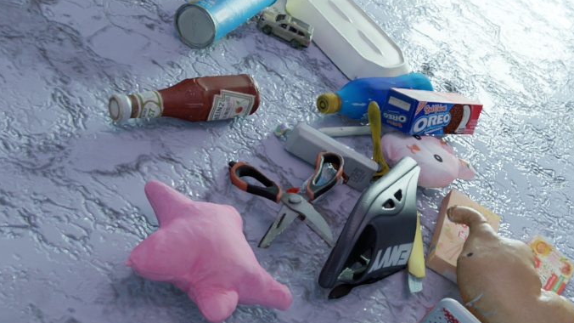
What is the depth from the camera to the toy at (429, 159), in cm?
115.6
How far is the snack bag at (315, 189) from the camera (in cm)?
99.8
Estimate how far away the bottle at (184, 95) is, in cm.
99.6
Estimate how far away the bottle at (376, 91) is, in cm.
119.2
